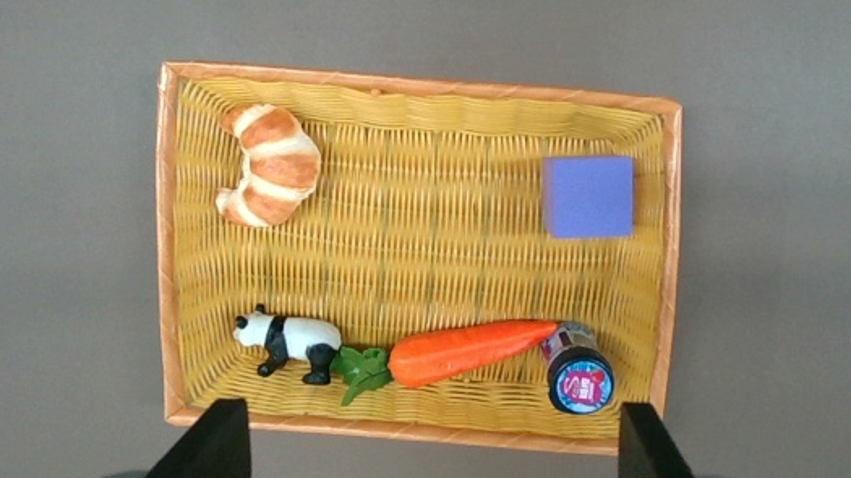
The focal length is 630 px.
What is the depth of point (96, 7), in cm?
52.2
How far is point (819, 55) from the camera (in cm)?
53.3
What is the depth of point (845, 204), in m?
0.55
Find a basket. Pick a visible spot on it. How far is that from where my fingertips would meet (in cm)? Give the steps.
Where the fingertips would meet: at (434, 438), depth ≈ 16.4 cm
Basket: at (420, 235), depth ≈ 54.0 cm
Ahead = object depth − fingertip depth = 54.0 − 16.4 = 37.6 cm
Right of the fingertips ≈ -3.5 cm
Down from the fingertips ≈ -3.3 cm
Total distance = √(ahead² + right² + down²) = √(37.6² + (-3.5)² + (-3.3)²) = 37.9 cm
